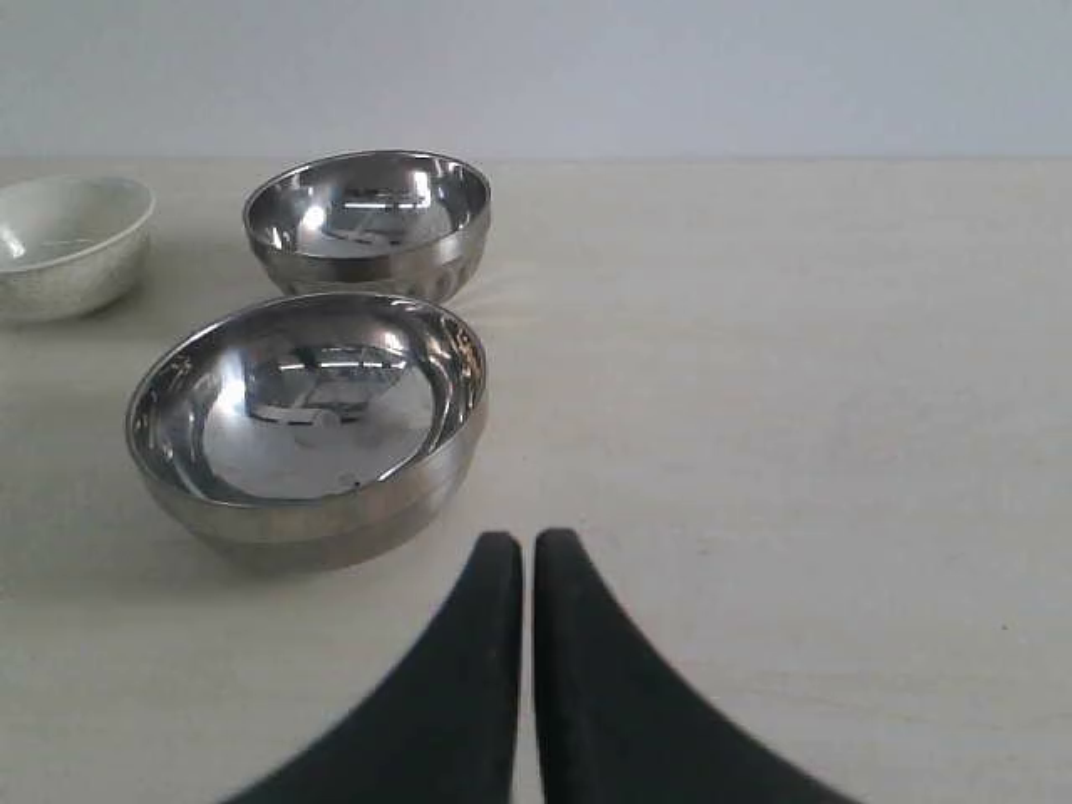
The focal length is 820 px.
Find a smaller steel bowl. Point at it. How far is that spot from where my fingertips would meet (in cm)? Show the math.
Where the fingertips would meet: pixel (530, 587), depth ≈ 12.0 cm
Smaller steel bowl: pixel (371, 220), depth ≈ 49.3 cm
Ahead = object depth - fingertip depth = 49.3 - 12.0 = 37.3 cm
Right of the fingertips ≈ -9.7 cm
Down from the fingertips ≈ -12.0 cm
Total distance = √(ahead² + right² + down²) = √(37.3² + (-9.7)² + (-12.0)²) = 40.4 cm
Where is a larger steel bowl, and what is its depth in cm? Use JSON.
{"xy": [307, 422], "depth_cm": 38.8}
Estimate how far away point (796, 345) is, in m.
0.454
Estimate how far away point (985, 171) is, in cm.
63.2
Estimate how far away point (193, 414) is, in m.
0.344
